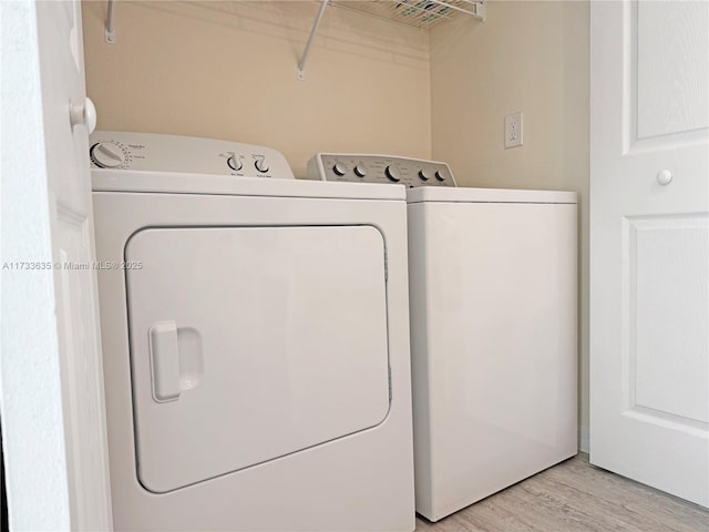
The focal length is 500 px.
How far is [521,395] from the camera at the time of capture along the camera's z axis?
144cm

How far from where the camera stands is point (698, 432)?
50.3 inches

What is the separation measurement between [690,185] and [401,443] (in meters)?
0.98

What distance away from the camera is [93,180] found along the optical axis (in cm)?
81

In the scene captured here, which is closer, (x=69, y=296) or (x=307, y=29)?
(x=69, y=296)

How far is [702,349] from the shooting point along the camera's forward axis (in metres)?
1.26

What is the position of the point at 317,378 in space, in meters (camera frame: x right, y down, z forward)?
(-0.08, 0.24, 1.05)

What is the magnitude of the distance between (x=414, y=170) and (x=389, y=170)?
0.39 ft

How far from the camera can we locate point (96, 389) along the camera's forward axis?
68 cm

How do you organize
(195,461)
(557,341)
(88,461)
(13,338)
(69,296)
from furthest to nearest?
1. (557,341)
2. (195,461)
3. (88,461)
4. (69,296)
5. (13,338)

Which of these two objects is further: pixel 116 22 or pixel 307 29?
pixel 307 29

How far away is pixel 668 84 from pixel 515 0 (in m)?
0.68

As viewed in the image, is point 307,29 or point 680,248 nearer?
point 680,248

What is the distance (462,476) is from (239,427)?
2.17 ft

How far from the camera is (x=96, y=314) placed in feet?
2.49

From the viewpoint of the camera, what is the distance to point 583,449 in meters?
1.62

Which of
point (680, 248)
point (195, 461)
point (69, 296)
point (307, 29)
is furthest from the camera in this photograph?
point (307, 29)

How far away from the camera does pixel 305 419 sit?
1035 mm

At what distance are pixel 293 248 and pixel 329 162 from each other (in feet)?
2.06

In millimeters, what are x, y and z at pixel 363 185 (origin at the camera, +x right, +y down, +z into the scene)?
(21, -178, 1100)

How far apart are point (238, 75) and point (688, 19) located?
4.26 ft

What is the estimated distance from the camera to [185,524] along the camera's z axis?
2.96 feet

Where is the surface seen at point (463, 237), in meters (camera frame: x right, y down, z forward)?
(0.28, -0.07, 1.28)
